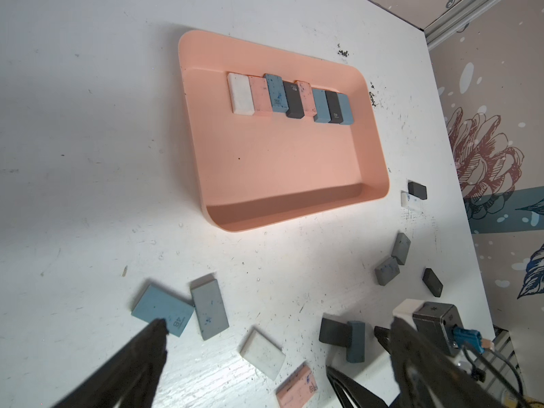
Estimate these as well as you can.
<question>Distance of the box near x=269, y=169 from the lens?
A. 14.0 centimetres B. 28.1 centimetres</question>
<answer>B. 28.1 centimetres</answer>
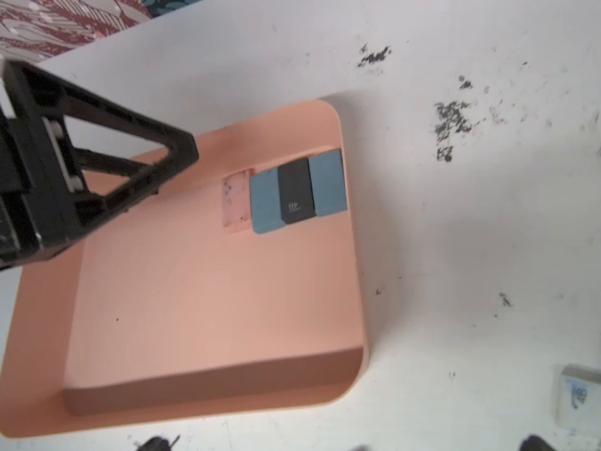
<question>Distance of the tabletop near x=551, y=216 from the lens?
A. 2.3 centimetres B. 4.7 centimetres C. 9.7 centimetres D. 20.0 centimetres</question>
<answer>D. 20.0 centimetres</answer>
